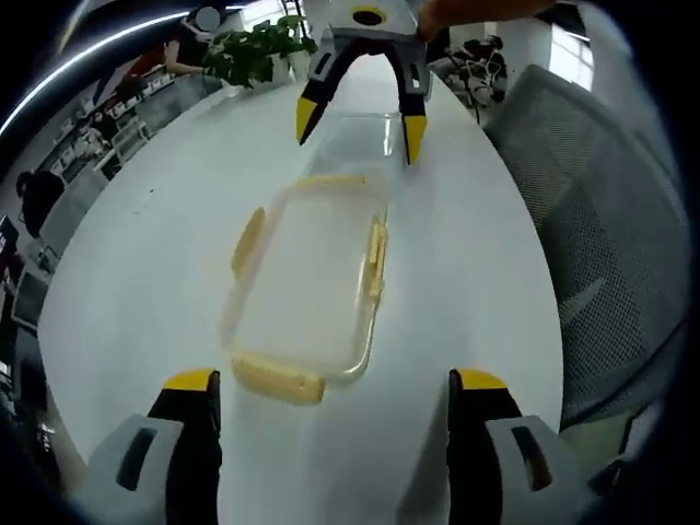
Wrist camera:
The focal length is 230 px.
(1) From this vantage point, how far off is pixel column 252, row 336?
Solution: 0.15 metres
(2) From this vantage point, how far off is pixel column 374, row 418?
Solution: 0.12 metres
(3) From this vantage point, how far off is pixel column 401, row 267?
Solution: 0.17 metres
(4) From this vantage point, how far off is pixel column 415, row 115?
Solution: 0.18 metres
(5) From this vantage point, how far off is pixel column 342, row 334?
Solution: 0.15 metres
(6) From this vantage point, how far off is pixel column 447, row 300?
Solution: 0.15 metres
